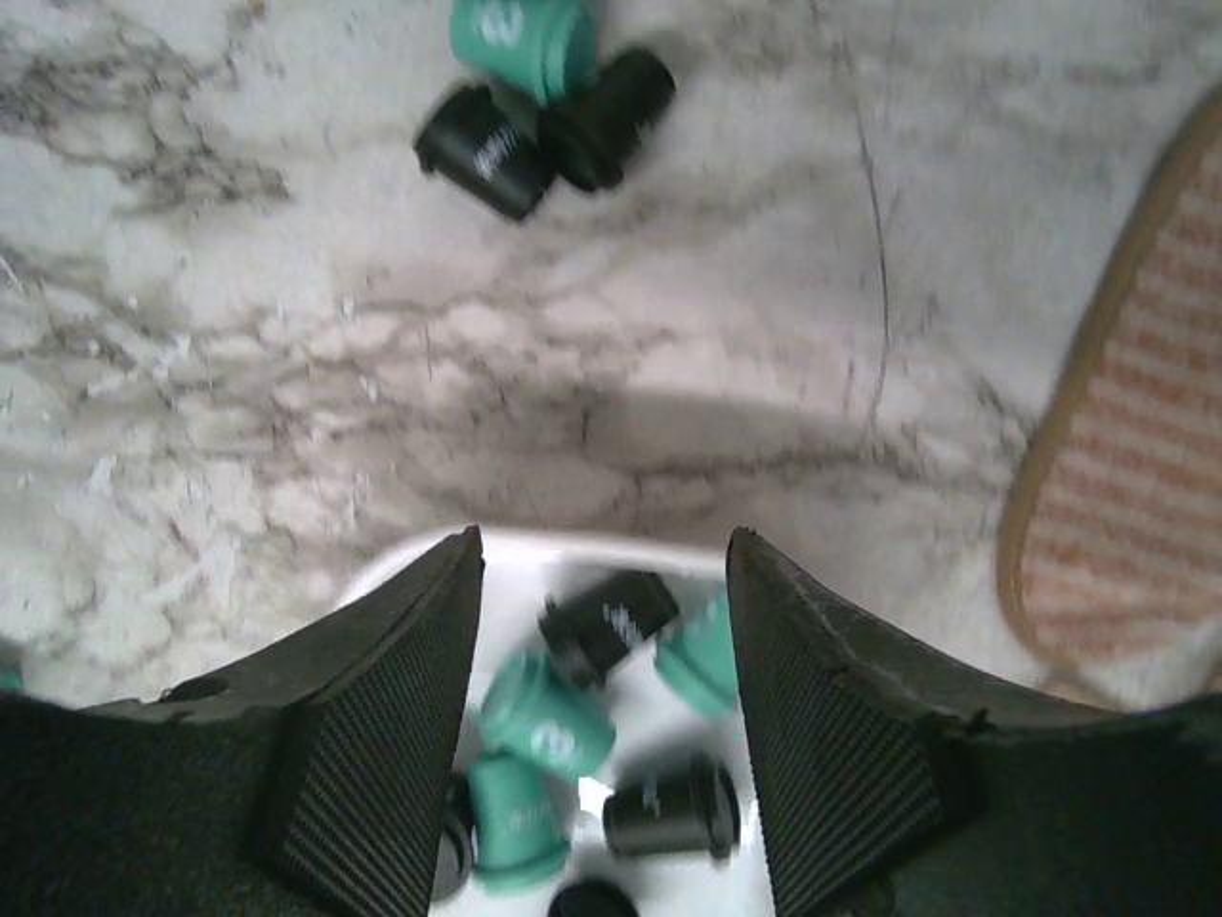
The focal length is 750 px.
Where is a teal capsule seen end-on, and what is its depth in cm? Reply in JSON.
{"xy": [537, 46], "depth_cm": 23.6}
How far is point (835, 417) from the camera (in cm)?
27.0
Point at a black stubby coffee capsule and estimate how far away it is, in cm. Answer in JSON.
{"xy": [468, 142], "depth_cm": 24.3}
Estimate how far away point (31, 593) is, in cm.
29.6
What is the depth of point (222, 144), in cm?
27.8
